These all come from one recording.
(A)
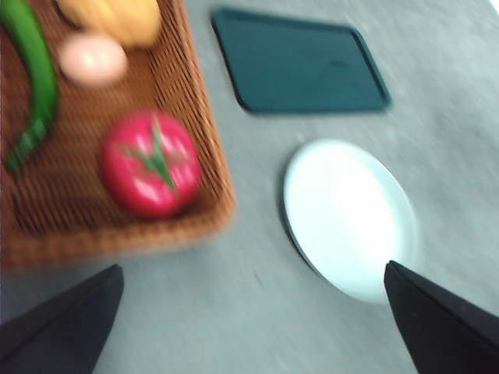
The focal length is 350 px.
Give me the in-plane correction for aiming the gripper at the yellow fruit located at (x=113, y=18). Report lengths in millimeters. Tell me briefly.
134 millimetres to the left and 103 millimetres up, roughly.
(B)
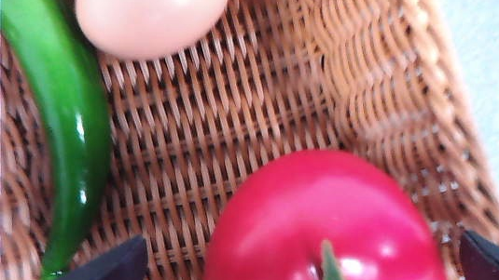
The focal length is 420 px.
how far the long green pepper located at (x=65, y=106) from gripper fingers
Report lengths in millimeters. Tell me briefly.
Estimated at 106 millimetres.
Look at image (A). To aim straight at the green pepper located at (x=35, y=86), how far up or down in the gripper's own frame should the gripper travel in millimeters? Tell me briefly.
The green pepper located at (x=35, y=86) is 46 millimetres up.
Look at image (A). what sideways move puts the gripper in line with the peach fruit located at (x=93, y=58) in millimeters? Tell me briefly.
My estimate is 148 millimetres to the left.
